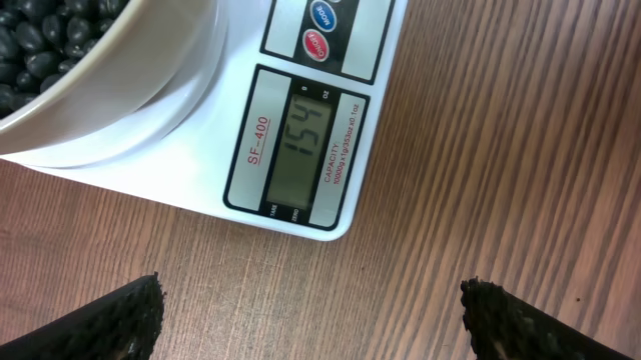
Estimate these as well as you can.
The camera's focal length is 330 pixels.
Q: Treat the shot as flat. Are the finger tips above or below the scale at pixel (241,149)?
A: below
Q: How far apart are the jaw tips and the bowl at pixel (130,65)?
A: 8.0 centimeters
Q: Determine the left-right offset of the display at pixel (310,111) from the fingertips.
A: left: 0.4 centimeters
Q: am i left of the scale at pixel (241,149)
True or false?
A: false
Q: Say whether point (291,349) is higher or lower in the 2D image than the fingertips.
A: lower
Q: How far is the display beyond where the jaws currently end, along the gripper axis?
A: 8.1 centimeters
